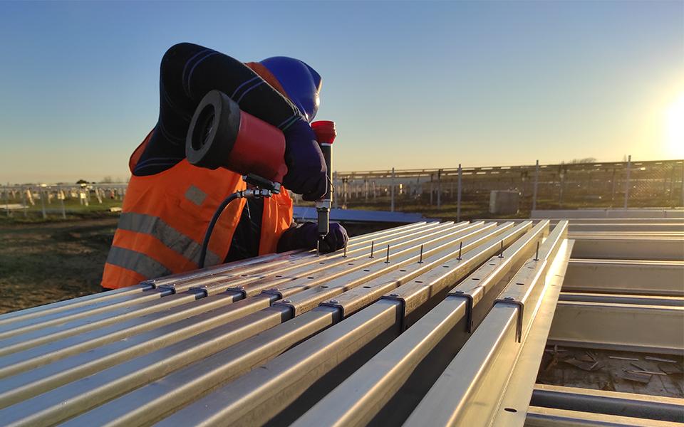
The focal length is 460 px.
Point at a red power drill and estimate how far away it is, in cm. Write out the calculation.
Pixel: (249, 153)
Edges: (191, 122), (330, 196)
Apparent span = √((330 - 191)² + (196 - 122)²) = 157 px
Physical span ≈ 29.1 cm
Depth = focal length × physical span / apparent span = 460 × 29.1 / 157 = 85.3 cm
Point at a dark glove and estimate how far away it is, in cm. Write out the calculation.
Pixel: (304, 162)
Edges: (297, 120), (311, 201)
Apparent span = √((311 - 297)² + (201 - 120)²) = 82 px
Physical span ≈ 16.6 cm
Depth = focal length × physical span / apparent span = 460 × 16.6 / 82 = 93.1 cm
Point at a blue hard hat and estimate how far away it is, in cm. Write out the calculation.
Pixel: (297, 82)
Edges: (276, 56), (318, 109)
Apparent span = √((318 - 276)² + (109 - 56)²) = 68 px
Physical span ≈ 18.4 cm
Depth = focal length × physical span / apparent span = 460 × 18.4 / 68 = 124.5 cm
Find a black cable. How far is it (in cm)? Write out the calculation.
Pixel: (213, 225)
Edges: (197, 265), (236, 191)
Apparent span = √((236 - 197)² + (265 - 191)²) = 84 px
Physical span ≈ 19.2 cm
Depth = focal length × physical span / apparent span = 460 × 19.2 / 84 = 105.1 cm
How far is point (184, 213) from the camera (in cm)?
111.5
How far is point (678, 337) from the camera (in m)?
1.061
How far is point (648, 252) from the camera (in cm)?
165.3
